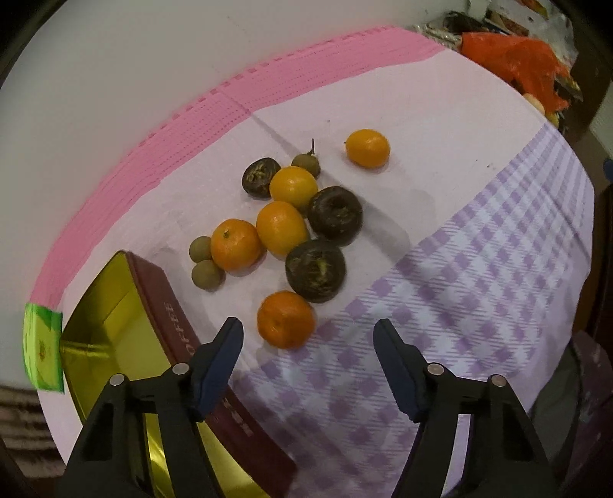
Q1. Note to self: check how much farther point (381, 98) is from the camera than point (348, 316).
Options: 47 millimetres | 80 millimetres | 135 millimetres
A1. 80 millimetres

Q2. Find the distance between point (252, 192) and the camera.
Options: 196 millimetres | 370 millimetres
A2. 196 millimetres

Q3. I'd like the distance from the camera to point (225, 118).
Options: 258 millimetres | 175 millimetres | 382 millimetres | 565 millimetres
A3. 258 millimetres

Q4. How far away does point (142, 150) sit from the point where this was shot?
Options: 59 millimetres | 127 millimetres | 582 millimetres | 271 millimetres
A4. 271 millimetres

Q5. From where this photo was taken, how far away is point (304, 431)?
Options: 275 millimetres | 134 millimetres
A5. 134 millimetres

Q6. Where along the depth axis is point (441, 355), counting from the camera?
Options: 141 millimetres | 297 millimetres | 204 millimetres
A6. 141 millimetres

